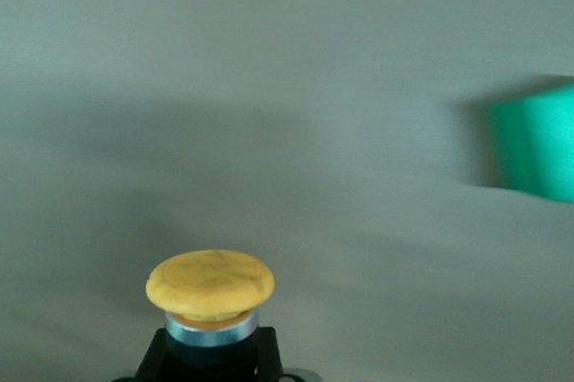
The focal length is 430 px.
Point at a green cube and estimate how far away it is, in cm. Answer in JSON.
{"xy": [541, 132], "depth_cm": 19.0}
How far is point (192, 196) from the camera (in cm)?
25.8
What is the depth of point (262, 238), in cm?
25.7
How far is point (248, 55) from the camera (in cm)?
24.1
